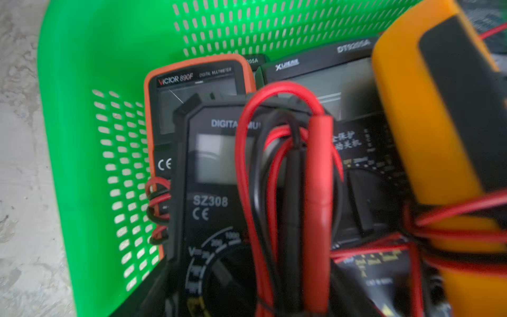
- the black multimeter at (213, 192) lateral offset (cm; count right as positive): -1.4
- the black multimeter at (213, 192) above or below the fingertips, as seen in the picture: above
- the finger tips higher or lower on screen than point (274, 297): higher
